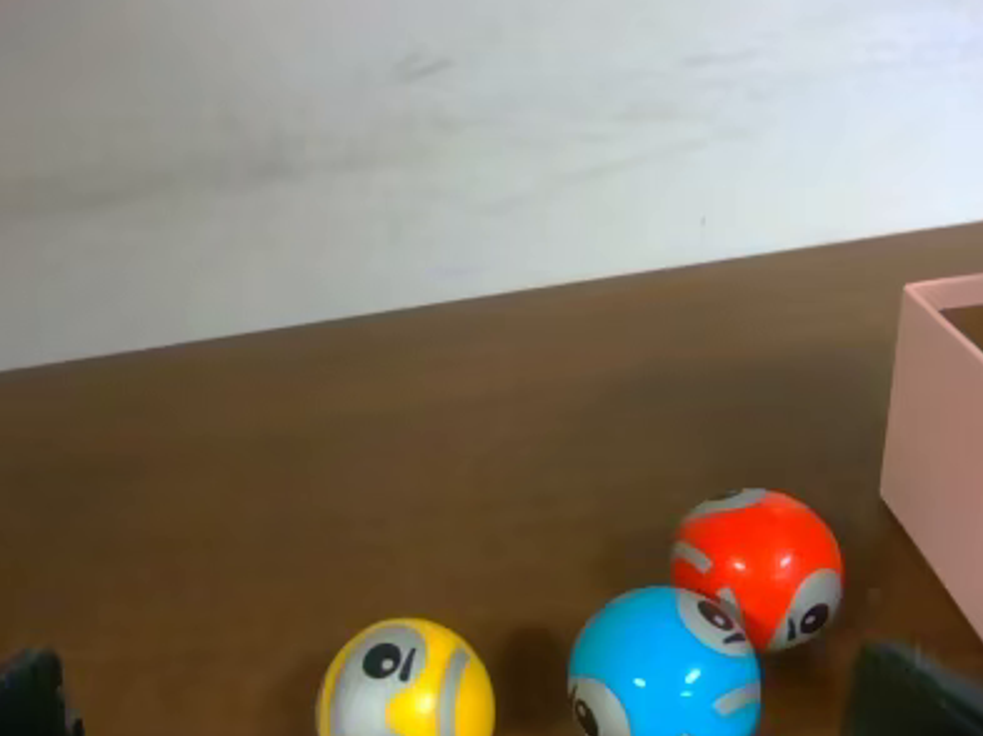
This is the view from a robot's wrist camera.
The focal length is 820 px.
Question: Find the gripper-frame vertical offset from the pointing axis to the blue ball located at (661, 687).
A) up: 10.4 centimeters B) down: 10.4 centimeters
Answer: B)

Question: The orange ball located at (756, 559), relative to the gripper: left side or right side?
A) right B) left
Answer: A)

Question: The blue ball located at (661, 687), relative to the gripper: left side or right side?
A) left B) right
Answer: B)

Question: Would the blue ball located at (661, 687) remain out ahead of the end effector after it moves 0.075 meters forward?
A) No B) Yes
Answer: B)

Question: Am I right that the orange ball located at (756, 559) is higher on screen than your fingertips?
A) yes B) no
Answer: A)

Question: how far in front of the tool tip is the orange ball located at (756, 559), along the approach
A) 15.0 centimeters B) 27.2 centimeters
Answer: A)

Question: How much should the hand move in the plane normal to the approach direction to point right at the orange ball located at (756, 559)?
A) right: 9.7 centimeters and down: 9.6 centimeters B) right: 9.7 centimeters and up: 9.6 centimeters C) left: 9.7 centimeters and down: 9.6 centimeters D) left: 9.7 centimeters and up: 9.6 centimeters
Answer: A)

